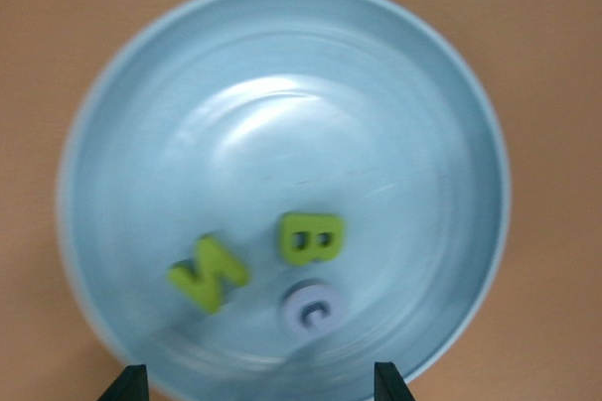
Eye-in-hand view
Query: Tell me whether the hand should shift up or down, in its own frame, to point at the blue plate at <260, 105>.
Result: Up.
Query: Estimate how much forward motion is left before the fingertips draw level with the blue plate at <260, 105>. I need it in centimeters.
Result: 2.5 centimeters.
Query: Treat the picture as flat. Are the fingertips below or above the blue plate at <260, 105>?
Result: Below.
